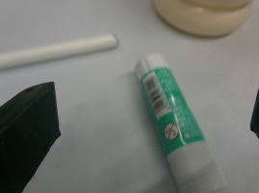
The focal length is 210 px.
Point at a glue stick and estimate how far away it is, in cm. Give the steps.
Pixel: (176, 123)
Edge pixels: (158, 132), (195, 117)
Apparent size = sqrt((195 - 158)^2 + (132 - 117)^2) = 40 px
Real size ≈ 2.5 cm
Depth = focal length * real size / apparent size = 210 * 2.5 / 40 = 13.1 cm
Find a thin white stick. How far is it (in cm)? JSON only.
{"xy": [21, 57], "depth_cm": 17.6}
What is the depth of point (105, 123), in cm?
14.7
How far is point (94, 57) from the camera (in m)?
0.183
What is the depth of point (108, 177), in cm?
12.6
